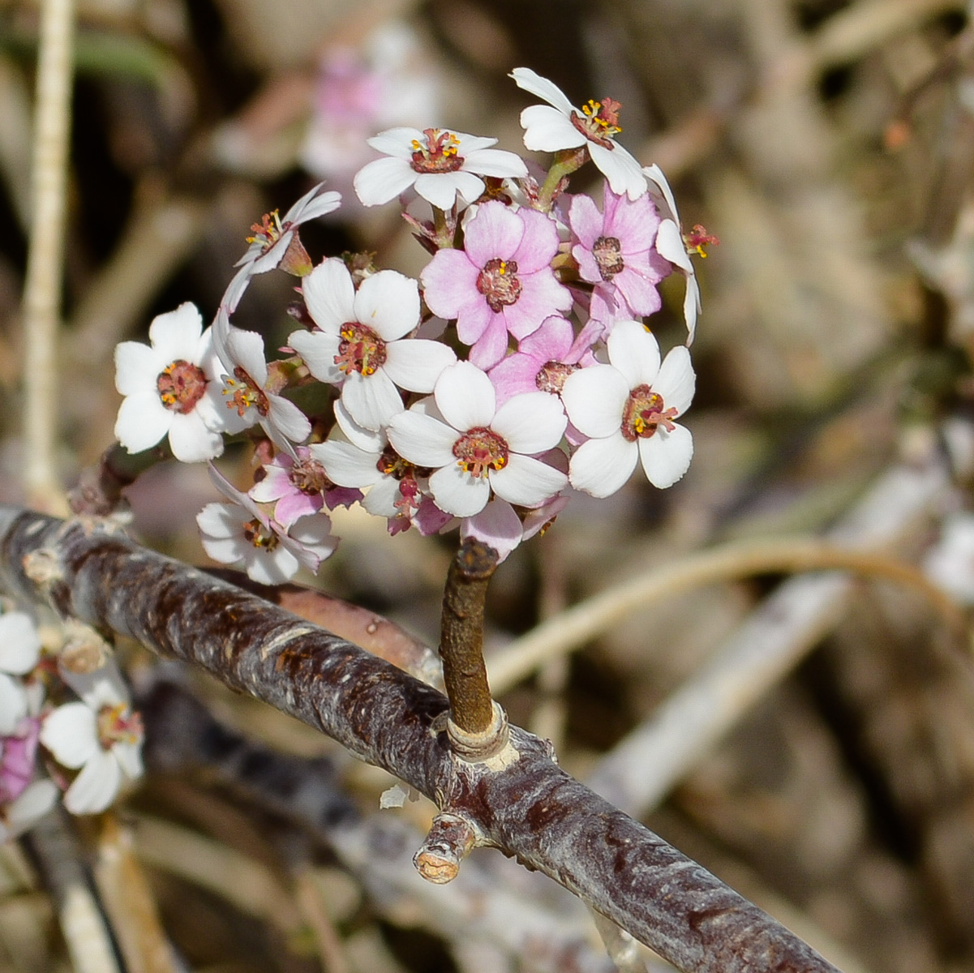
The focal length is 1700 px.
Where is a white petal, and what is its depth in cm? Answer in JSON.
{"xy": [527, 480], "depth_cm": 12.2}
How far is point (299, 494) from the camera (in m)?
0.13
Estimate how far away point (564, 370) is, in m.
0.13
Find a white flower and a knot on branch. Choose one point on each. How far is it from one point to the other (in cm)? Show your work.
White flower: at (481, 443), depth ≈ 12.1 cm
Knot on branch: at (444, 848), depth ≈ 11.8 cm
Offset across the image ≈ 2.8 cm
Depth offset = 12.1 − 11.8 = 0.3 cm
Distance = √(offset across the image² + depth offset²) = √(2.8² + 0.3²) = 2.8 cm
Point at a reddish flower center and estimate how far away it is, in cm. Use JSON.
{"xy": [645, 414], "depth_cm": 12.7}
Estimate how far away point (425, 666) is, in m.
0.14
